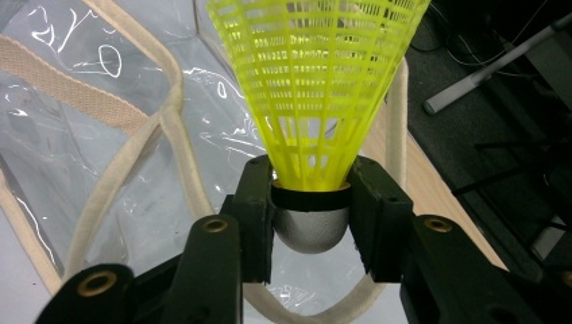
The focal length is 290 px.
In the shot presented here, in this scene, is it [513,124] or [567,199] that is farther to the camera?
[513,124]

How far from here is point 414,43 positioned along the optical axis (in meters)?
1.44

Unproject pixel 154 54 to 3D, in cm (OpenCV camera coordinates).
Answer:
(-6.3, -5.1, 14.0)

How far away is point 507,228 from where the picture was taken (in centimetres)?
120.8

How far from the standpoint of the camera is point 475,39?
155.3 centimetres

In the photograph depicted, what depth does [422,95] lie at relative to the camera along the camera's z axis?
4.388 ft

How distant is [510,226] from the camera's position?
121.6cm

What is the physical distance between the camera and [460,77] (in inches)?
56.98

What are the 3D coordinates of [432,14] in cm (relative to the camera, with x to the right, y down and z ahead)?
(78.4, -78.7, 155.5)

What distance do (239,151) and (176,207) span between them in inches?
3.34

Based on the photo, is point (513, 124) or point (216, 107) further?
point (513, 124)

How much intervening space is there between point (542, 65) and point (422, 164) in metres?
1.23

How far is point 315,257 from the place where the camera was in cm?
29.9

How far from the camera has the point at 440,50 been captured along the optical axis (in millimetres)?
1472

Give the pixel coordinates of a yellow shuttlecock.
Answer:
(317, 81)

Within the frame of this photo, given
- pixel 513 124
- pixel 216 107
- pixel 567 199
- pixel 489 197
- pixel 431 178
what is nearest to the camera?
pixel 216 107

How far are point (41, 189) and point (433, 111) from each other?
1379 millimetres

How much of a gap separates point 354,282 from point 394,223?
0.847ft
